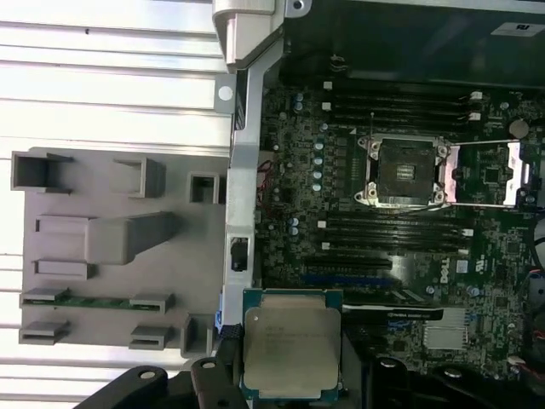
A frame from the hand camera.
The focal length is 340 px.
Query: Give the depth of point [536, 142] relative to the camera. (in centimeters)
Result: 35.1 cm
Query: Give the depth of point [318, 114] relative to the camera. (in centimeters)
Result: 34.3 cm
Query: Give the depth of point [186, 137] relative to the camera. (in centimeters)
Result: 35.8 cm
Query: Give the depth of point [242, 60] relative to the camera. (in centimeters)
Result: 19.6 cm
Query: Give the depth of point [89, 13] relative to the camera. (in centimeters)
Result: 35.1 cm
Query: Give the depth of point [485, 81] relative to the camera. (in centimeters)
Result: 33.5 cm
